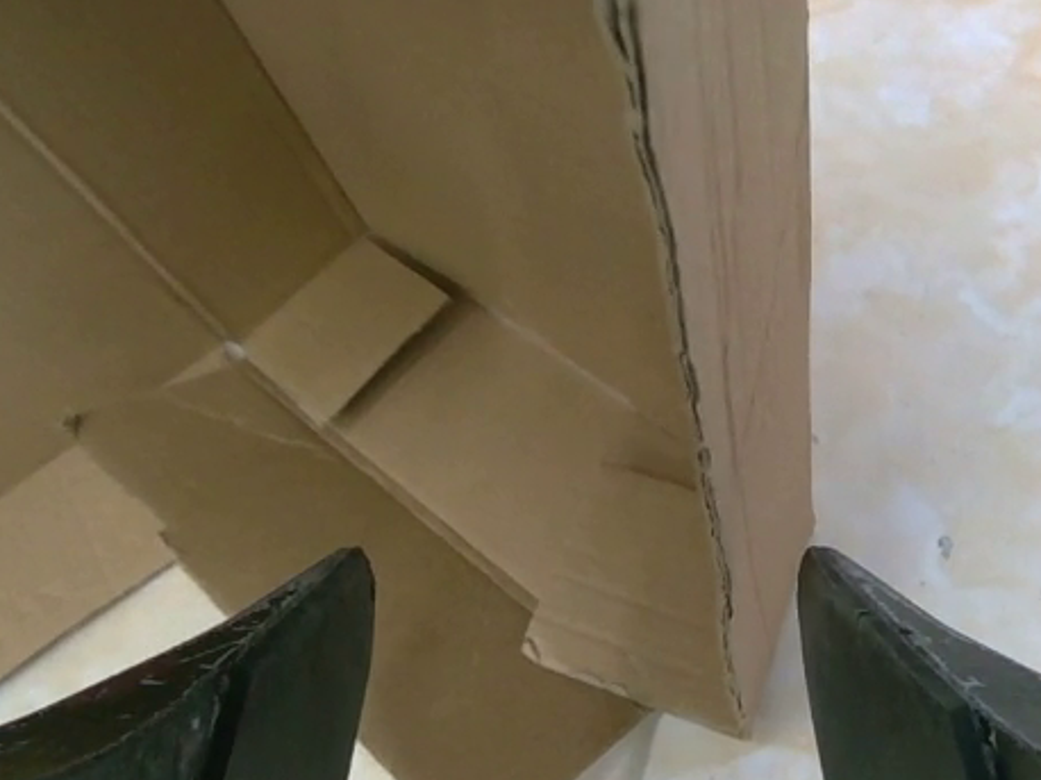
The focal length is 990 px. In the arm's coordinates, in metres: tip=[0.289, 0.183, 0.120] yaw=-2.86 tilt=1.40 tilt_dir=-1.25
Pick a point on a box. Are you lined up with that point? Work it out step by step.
Box: pixel (226, 212)
Going straight down, the gripper lands at: (682, 734)
Gap right in the image ≈ -0.123 m
Gap up in the image ≈ 0.145 m
Image right, in the arm's axes = (cos(yaw), sin(yaw)) = (cos(-2.86), sin(-2.86)) = (-0.961, -0.278)
Image up, in the arm's axes = (-sin(yaw), cos(yaw)) = (0.278, -0.961)
Move = gap right × image right + gap up × image up = -0.123 × (-0.961, -0.278) + 0.145 × (0.278, -0.961) = (0.159, -0.105) m
Goal = tip + move = (0.289, 0.183) + (0.159, -0.105) = (0.448, 0.078) m
Length of the move = √(0.159² + (-0.105)²) = 0.191 m
Lined up (within 0.02 m)? 0.191 ≥ 0.02, so no
